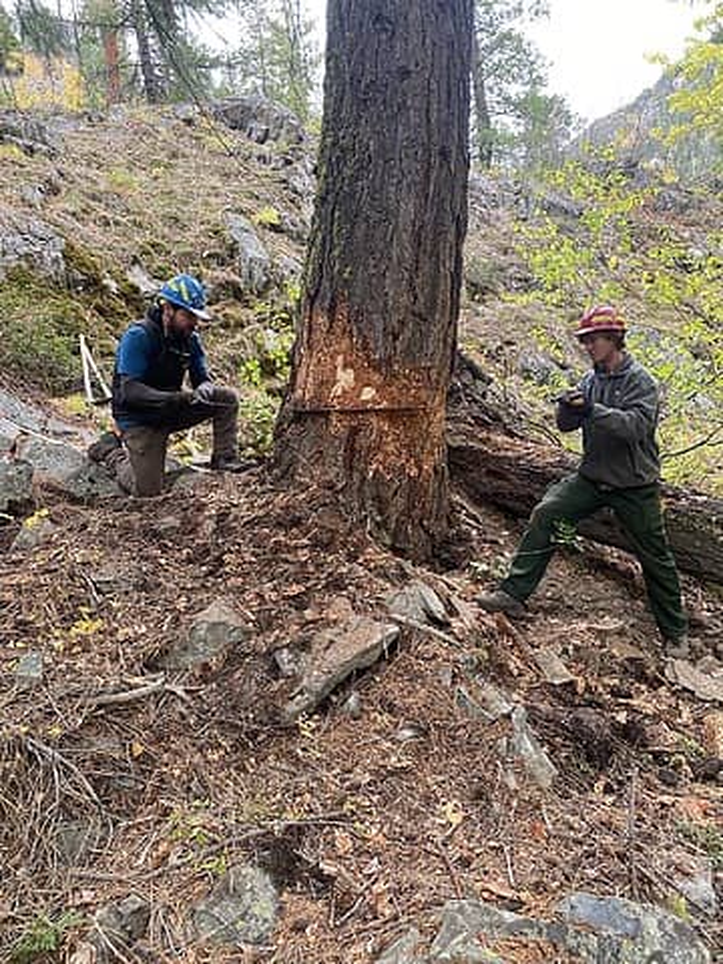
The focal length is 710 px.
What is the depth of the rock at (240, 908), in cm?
205.5
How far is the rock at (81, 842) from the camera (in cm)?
228.3
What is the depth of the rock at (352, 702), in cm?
280.5
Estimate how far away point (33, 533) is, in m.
3.79
